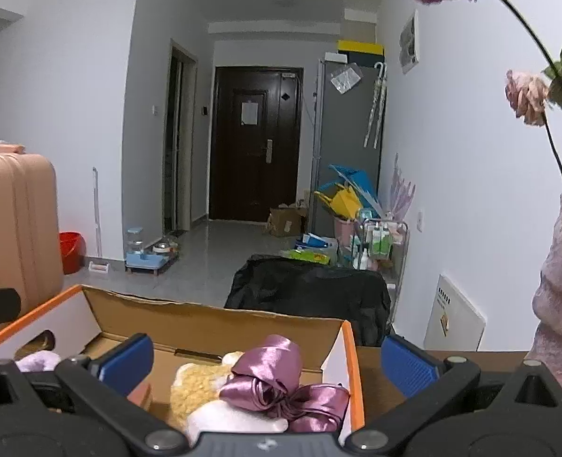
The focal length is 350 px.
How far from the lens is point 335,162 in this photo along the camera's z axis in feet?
9.14

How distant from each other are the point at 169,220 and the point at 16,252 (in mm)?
3420

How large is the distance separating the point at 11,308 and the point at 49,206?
327mm

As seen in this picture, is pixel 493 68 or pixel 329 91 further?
pixel 329 91

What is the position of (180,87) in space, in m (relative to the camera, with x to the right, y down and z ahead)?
(-1.110, -1.609, 3.623)

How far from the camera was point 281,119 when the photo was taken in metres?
4.46

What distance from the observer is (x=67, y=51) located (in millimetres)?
2275

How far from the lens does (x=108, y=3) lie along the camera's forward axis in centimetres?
217.7

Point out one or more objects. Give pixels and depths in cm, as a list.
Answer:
- cream plush [200,386]: 25.0 cm

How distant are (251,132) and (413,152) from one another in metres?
3.05

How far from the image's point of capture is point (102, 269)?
2631mm

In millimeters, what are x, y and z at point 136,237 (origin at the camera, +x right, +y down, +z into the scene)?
(-1217, 63, 2780)

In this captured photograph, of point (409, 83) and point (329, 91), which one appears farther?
point (329, 91)

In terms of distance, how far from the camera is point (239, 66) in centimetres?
432.2

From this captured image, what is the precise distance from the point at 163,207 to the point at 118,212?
2.747 ft

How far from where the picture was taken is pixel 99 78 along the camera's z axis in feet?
7.61

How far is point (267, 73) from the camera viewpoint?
433.0 centimetres

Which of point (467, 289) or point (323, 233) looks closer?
point (467, 289)
